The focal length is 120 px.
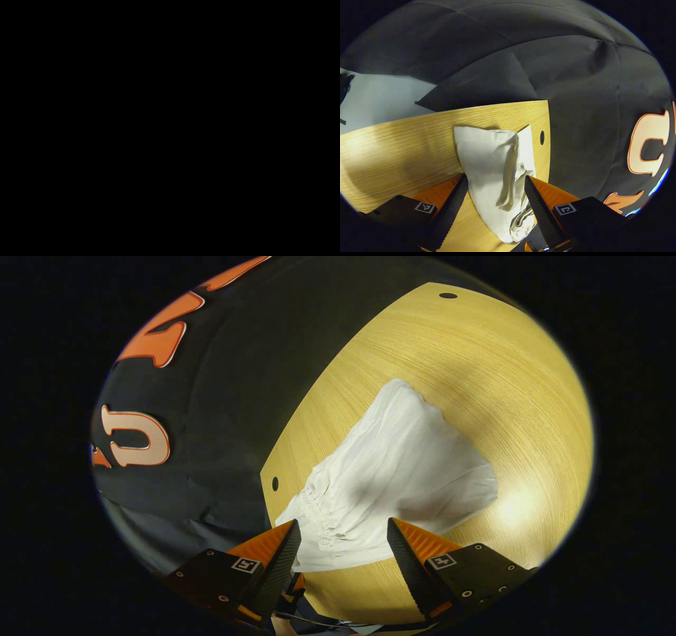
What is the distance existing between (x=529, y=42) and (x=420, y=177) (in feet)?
1.448

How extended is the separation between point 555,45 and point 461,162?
0.430 m

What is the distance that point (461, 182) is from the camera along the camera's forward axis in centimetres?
11.7

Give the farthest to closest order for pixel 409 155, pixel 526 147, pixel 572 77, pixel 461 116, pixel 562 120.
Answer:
1. pixel 562 120
2. pixel 572 77
3. pixel 526 147
4. pixel 461 116
5. pixel 409 155

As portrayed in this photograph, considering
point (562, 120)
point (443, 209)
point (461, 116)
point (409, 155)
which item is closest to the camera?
point (443, 209)

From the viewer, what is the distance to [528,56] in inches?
13.57

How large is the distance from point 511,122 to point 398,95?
652mm

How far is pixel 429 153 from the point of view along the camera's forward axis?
4.22 inches

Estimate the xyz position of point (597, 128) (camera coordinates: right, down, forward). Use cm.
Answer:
(37.5, 1.0, 40.2)

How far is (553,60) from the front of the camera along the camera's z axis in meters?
0.339

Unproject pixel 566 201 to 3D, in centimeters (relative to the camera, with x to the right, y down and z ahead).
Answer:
(5.4, 7.5, 7.7)

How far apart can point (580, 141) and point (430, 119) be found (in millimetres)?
544

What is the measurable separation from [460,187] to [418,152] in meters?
0.061

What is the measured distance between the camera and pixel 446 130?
0.420ft

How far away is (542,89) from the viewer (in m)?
0.463

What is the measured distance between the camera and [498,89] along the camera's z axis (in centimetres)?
49.4

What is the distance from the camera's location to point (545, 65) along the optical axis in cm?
36.7

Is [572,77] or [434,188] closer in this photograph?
[434,188]

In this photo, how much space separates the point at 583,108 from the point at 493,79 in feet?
1.293

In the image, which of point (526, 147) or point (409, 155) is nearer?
point (409, 155)

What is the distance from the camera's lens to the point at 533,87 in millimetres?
467

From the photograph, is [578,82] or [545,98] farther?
[545,98]

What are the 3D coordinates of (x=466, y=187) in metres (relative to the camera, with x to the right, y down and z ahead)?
(-0.052, 0.093, 0.132)
